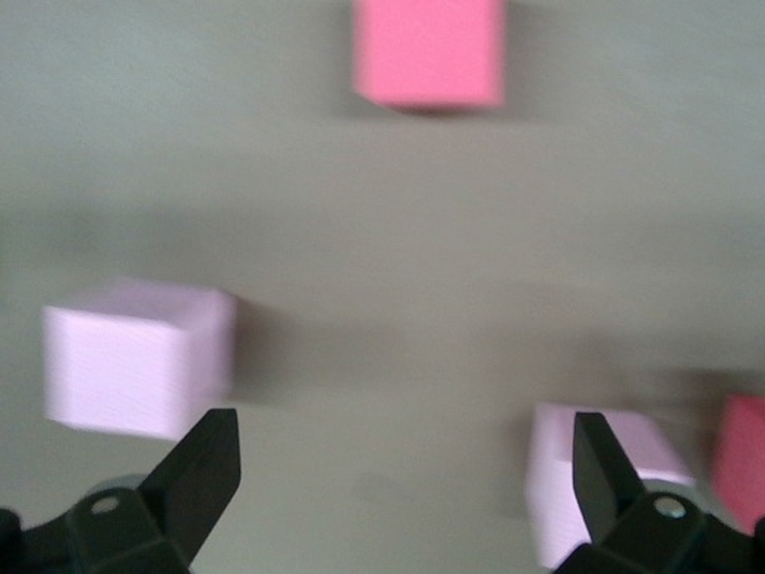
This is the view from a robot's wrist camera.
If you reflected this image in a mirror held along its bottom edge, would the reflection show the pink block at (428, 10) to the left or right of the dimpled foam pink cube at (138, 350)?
right

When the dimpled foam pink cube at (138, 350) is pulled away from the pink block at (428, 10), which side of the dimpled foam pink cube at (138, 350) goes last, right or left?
right

